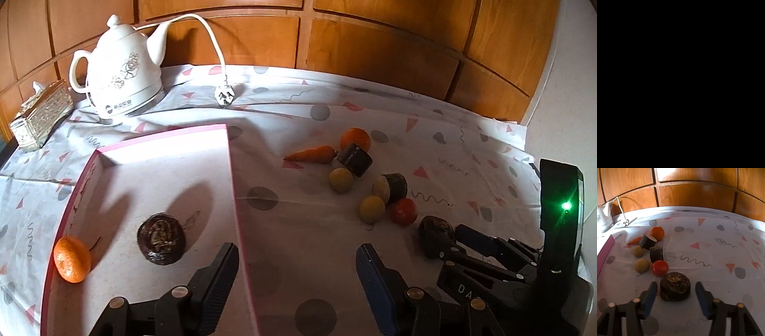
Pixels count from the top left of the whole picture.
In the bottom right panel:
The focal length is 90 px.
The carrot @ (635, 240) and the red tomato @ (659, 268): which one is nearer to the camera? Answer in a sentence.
Looking at the carrot @ (635, 240) and the red tomato @ (659, 268), what sits nearer the lens is the red tomato.

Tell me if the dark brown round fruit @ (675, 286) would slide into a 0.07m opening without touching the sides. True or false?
true

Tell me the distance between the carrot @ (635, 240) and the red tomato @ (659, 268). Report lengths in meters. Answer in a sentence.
The distance separating the carrot @ (635, 240) and the red tomato @ (659, 268) is roughly 0.128m.

